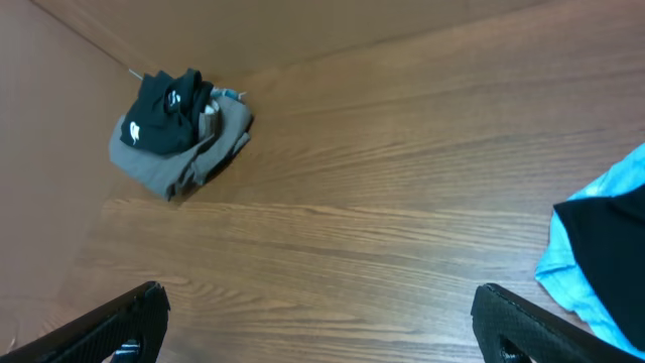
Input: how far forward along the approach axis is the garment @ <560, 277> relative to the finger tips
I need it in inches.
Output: 8.3 inches
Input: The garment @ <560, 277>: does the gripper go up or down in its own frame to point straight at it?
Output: down
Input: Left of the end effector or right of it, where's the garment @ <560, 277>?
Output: right
